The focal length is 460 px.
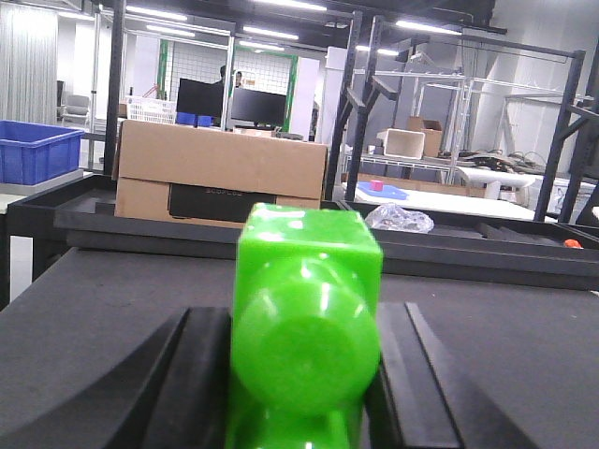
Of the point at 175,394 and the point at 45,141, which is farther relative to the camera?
the point at 45,141

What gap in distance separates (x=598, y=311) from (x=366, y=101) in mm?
1232

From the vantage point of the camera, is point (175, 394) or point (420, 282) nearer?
point (175, 394)

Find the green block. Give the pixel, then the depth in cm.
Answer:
(309,253), 9.8 cm

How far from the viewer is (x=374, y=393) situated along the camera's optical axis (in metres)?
0.089

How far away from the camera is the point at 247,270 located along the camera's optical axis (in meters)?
0.098

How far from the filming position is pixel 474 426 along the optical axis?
0.074 meters

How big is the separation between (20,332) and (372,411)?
0.717 meters

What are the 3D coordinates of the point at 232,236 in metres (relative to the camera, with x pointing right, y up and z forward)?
(-0.125, -0.072, 1.034)

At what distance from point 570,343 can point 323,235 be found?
955 millimetres

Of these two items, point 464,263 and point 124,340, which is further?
point 464,263

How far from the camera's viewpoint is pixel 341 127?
2.062 meters

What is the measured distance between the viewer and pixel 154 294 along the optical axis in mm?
842

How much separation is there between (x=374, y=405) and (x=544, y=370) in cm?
80.9

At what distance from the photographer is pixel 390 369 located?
0.290 ft

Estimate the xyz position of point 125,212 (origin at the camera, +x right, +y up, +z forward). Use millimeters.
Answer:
(-359, -19, 1027)

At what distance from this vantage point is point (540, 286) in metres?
1.168

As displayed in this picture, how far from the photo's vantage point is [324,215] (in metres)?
0.122
